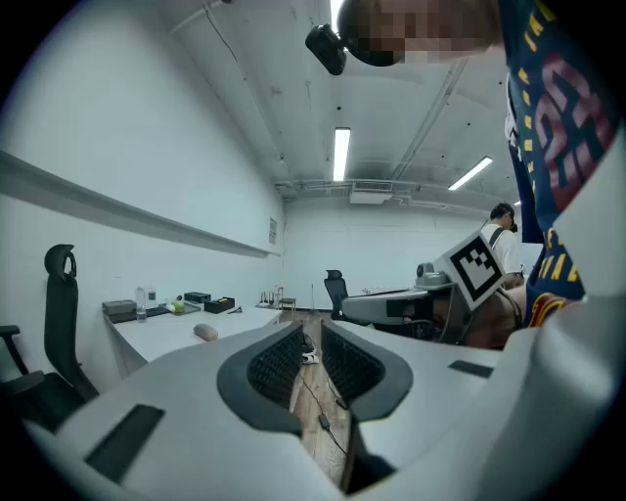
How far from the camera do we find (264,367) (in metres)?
0.066

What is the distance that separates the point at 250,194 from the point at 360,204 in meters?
2.945

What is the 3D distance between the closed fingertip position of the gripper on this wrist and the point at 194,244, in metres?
1.817

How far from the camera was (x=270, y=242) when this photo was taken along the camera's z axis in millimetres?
3232

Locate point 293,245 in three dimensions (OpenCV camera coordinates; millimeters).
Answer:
(-492, -99, 4027)

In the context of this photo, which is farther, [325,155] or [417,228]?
[417,228]

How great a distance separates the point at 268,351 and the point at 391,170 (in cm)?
398.6

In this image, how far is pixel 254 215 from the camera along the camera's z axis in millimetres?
2516

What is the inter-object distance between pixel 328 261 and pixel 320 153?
258.0 centimetres

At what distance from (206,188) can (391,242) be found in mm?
4143

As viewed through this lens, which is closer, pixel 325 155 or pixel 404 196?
pixel 325 155

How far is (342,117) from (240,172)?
1771mm

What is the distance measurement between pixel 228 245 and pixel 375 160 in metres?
3.232

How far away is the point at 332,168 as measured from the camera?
292.5 cm

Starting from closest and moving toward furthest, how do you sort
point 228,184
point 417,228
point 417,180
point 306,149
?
point 228,184 → point 306,149 → point 417,180 → point 417,228

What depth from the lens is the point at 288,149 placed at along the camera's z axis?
2444 mm

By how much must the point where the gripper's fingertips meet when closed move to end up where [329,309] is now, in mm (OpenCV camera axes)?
(449, 1554, 3574)

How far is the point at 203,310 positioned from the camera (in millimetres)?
1025

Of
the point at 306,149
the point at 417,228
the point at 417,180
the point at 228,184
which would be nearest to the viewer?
the point at 228,184

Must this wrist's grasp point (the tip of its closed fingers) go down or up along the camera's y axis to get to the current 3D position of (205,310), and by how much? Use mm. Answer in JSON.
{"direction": "down", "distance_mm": 456}

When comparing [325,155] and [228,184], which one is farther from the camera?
[325,155]

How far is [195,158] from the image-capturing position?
1.112 metres

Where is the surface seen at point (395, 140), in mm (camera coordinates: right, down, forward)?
(1511, -1955, 2085)

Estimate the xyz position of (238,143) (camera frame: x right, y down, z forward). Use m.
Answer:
(-1.098, -1.576, 1.787)

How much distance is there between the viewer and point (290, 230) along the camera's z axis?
4.091 metres

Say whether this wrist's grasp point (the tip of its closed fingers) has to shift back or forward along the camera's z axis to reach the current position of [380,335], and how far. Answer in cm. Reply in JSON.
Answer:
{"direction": "back", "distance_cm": 3.1}

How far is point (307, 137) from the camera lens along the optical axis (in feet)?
7.149
